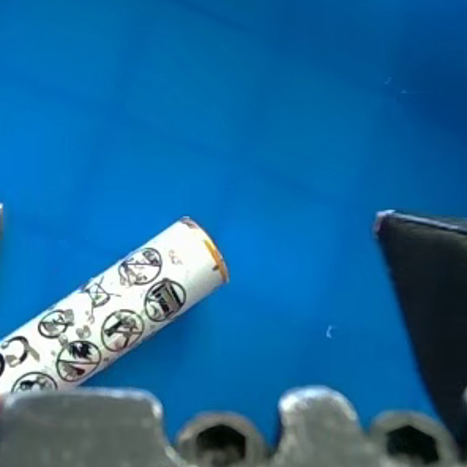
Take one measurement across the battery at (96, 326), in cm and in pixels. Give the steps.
Physical size ~ 1.6 cm
Endpoints: (73, 292), (118, 359)
Size in the image = sqrt((118 - 73)**2 + (359 - 292)**2) = 81 px
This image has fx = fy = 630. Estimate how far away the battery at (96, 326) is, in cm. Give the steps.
Depth = focal length * physical size / size in the image = 630 * 1.6 / 81 = 12.4 cm
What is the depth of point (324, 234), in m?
0.147
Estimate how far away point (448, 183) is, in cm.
15.6
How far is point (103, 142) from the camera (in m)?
0.139
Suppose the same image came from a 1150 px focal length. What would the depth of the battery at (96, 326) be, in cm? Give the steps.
Depth = focal length * physical size / size in the image = 1150 * 1.6 / 81 = 22.7 cm
